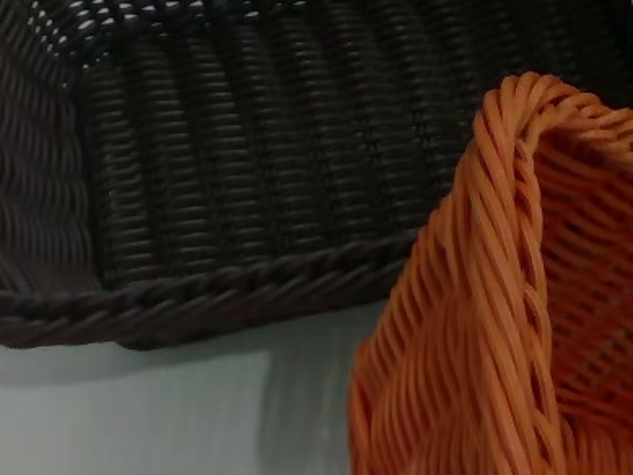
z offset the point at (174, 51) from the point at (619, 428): 10cm
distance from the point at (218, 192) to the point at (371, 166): 7cm
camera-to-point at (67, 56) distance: 47cm
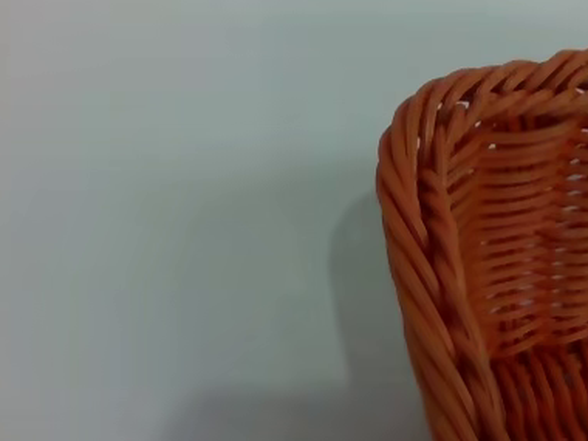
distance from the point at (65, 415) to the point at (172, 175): 9cm
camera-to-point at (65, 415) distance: 28cm
